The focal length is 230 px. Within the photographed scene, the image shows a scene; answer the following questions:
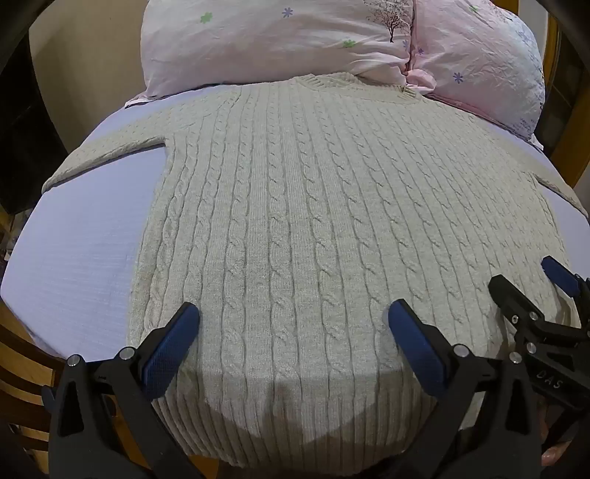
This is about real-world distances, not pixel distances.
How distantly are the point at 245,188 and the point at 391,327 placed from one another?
14.2 centimetres

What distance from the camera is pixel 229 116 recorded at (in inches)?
9.90

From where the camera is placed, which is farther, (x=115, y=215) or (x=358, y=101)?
(x=358, y=101)

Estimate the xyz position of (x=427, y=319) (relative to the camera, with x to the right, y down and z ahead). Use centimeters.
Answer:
(7.8, 4.7, 11.3)

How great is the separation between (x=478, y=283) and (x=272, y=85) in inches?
16.01

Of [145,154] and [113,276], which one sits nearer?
[113,276]

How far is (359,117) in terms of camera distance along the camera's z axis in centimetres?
25.6

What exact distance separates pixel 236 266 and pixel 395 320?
9.7 cm

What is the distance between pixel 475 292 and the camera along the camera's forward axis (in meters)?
0.121

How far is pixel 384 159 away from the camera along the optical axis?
0.202 meters

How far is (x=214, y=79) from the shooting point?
338 millimetres

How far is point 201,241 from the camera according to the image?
0.472 ft

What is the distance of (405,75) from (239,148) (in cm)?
45.7

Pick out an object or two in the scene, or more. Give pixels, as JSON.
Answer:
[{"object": "lilac bed sheet", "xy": [80, 258]}, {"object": "cream cable-knit sweater", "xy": [295, 221]}]

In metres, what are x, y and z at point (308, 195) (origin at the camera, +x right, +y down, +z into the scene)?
(0.009, -0.035, 0.170)

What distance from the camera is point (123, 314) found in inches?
4.60

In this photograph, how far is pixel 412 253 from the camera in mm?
140

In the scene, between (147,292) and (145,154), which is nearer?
(147,292)
